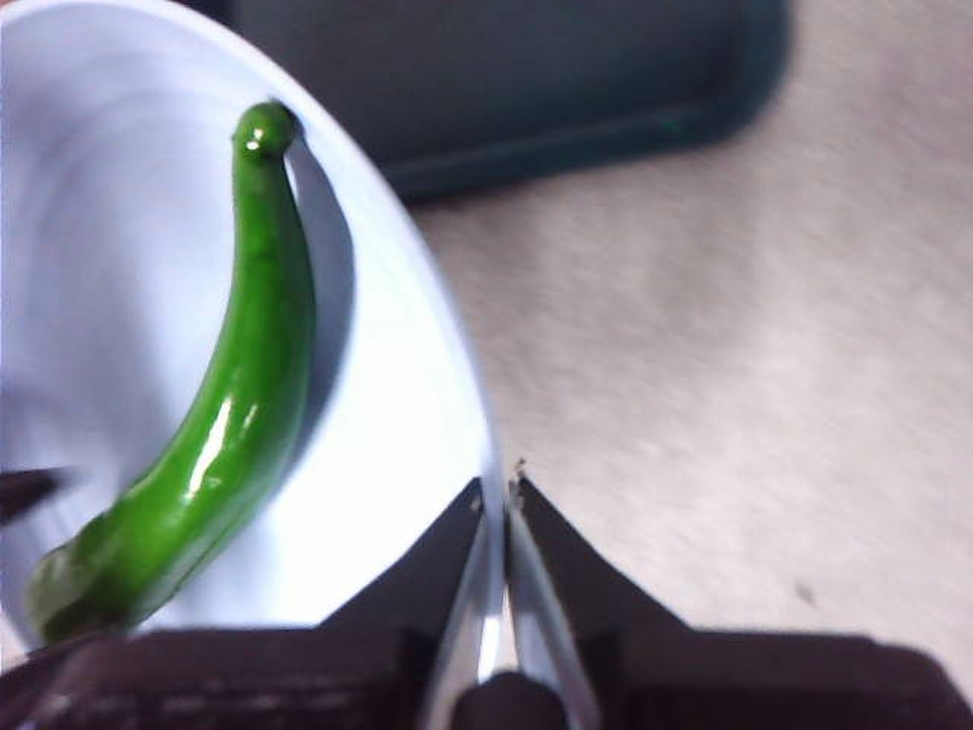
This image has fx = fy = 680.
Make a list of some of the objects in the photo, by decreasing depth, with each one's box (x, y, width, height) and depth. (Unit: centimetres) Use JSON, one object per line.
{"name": "dark green tray", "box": [189, 0, 600, 199], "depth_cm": 23.0}
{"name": "green chili pepper", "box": [27, 103, 288, 539], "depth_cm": 15.0}

